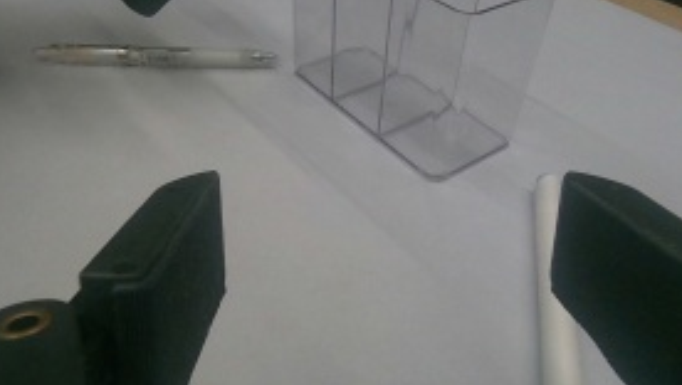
How far from the camera would you say the organizer near (426, 35) is? Give it in metres. Round it. Format: JSON
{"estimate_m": 0.22}

Quick sanity check: the white stick near (559, 359) more than 0.4 metres out from the camera? Format: JSON
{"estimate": false}

Distance of point (450, 129) from camera < 0.46 metres? Format: JSON
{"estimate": true}

Tell me how far it is between point (450, 129) and the white stick near (559, 359). Give it in metres. Round it. Format: JSON
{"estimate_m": 0.10}

depth of point (455, 85)
Give it in metres. Round it. Format: JSON
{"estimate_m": 0.22}

